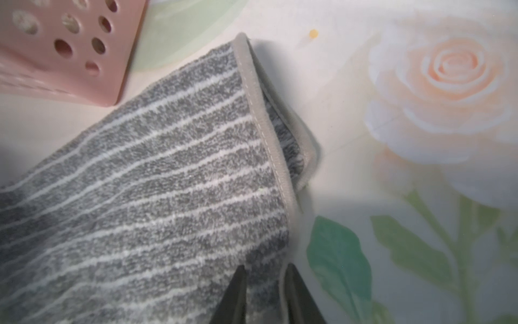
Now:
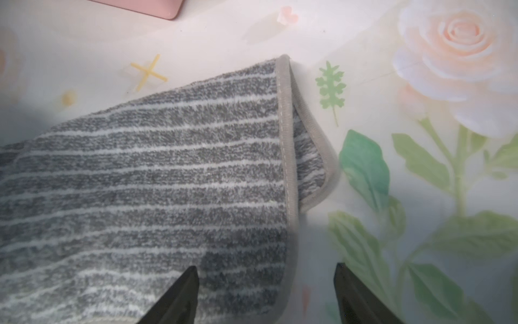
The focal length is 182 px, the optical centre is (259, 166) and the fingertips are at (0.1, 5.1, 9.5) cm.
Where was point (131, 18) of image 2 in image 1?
[75, 111]
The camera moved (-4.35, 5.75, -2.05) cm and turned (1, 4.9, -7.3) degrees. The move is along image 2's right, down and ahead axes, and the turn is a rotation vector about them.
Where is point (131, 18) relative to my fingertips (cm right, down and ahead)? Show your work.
Same point in image 1: (75, 111)
Lens distortion: small
With the camera's turn undone = (75, 111) rotated by (-1, -4.9, 7.3) degrees = (51, 83)
Parallax in x = 51 − 131 = -80 px
Pixels from centre = 51 − 259 = -208 px
Depth = (focal length × move right − pixels from centre × move ahead) / parallax = (182 × (-4.35) − (-208) × (-2.05)) / (-80) = (-791.7 − 426.4) / (-80) = -1218.1 / (-80) = 15.2 cm
Right of the camera ≈ -10.8 cm
Down from the camera ≈ -11.5 cm
Offset = (right, down, depth) − fingertips = (-10.8, -11.5, 15.2) − (0.1, 5.1, 9.5) = (-10.9, -16.6, 5.7) cm
Between the fingers? no
